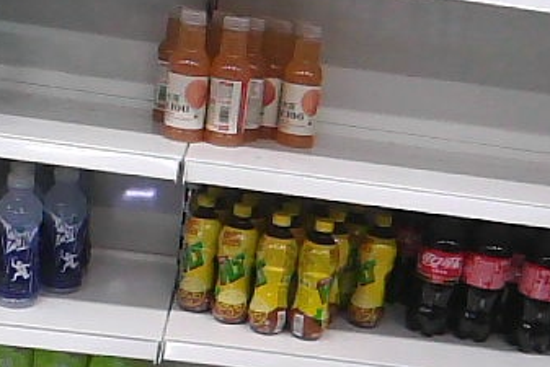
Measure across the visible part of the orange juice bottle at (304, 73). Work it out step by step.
True size: about 19.6 cm
Edge pixels: (293, 145), (312, 24)
Size in the image = sqrt((312 - 293)^2 + (145 - 24)^2) = 122 px
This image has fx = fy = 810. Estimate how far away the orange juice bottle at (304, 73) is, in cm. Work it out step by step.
Depth = focal length * true size / size in the image = 810 * 19.6 / 122 = 130.1 cm
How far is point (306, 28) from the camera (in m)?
1.306
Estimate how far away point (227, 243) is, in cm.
132.1
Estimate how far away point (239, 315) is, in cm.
136.3
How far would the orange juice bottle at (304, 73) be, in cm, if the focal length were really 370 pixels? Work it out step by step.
Depth = focal length * true size / size in the image = 370 * 19.6 / 122 = 59.4 cm
